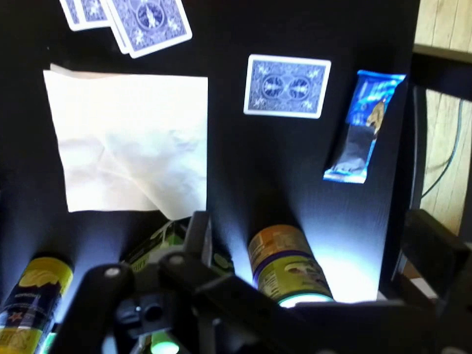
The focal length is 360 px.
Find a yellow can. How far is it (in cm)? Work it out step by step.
Pixel: (21, 326)
Edges: (5, 300), (52, 323)
Size in the image = √((52 − 5)² + (323 − 300)²) = 52 px
Real size ≈ 5.6 cm
Distance from the camera = focal length × real size ÷ size in the image = 360 × 5.6 ÷ 52 = 38.8 cm
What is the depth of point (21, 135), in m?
0.38
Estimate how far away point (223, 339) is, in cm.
10.0
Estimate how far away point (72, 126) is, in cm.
38.4
